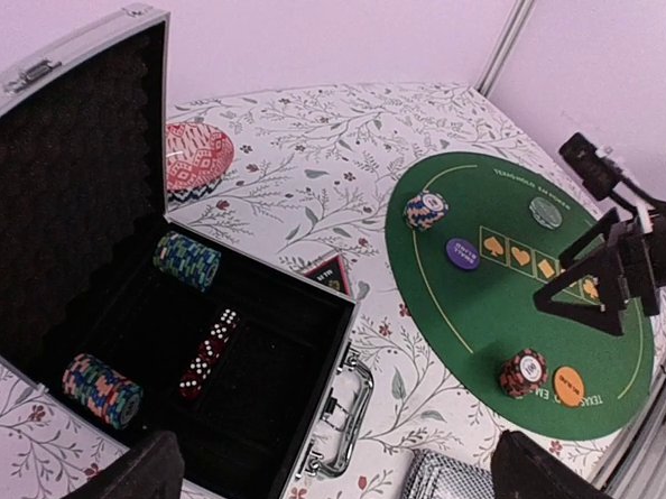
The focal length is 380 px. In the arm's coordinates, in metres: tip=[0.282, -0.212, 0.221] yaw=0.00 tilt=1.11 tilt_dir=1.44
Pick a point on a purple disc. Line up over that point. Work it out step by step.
Purple disc: pixel (463, 252)
Spot straight below the gripper: (275, 490)
Gap right in the image: about 0.209 m
Gap up in the image: about 0.269 m
Image right, in the arm's axes = (cos(yaw), sin(yaw)) = (cos(0.00), sin(0.00)) = (1.000, 0.000)
Image up, in the arm's axes = (-sin(yaw), cos(yaw)) = (0.000, 1.000)
Move = gap right * image right + gap up * image up = 0.209 * (1.000, 0.000) + 0.269 * (0.000, 1.000) = (0.209, 0.269) m
New position = tip + move = (0.282, -0.212) + (0.209, 0.269) = (0.491, 0.057) m
Length of the move = sqrt(0.209^2 + 0.269^2) = 0.341 m
Lined up before moving (within 0.02 m)? 0.341 >= 0.02, so no
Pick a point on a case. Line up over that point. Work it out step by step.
Case: pixel (74, 206)
Spot straight below the gripper: (275, 490)
Gap right in the image: about -0.160 m
Gap up in the image: about 0.143 m
Image right, in the arm's axes = (cos(yaw), sin(yaw)) = (cos(0.00), sin(0.00)) = (1.000, 0.000)
Image up, in the arm's axes = (-sin(yaw), cos(yaw)) = (0.000, 1.000)
Move = gap right * image right + gap up * image up = -0.160 * (1.000, 0.000) + 0.143 * (0.000, 1.000) = (-0.160, 0.143) m
New position = tip + move = (0.282, -0.212) + (-0.160, 0.143) = (0.122, -0.069) m
Length of the move = sqrt((-0.160)^2 + 0.143^2) = 0.215 m
Lined up before moving (within 0.02 m)? 0.215 >= 0.02, so no
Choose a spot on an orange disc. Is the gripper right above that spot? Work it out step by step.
Orange disc: pixel (567, 380)
Spot straight below the gripper: (275, 490)
Gap right in the image: about 0.327 m
Gap up in the image: about 0.104 m
Image right, in the arm's axes = (cos(yaw), sin(yaw)) = (cos(0.00), sin(0.00)) = (1.000, 0.000)
Image up, in the arm's axes = (-sin(yaw), cos(yaw)) = (0.000, 1.000)
Move = gap right * image right + gap up * image up = 0.327 * (1.000, 0.000) + 0.104 * (0.000, 1.000) = (0.327, 0.104) m
New position = tip + move = (0.282, -0.212) + (0.327, 0.104) = (0.609, -0.108) m
Length of the move = sqrt(0.327^2 + 0.104^2) = 0.343 m
Lined up (within 0.02 m)? 0.343 >= 0.02, so no
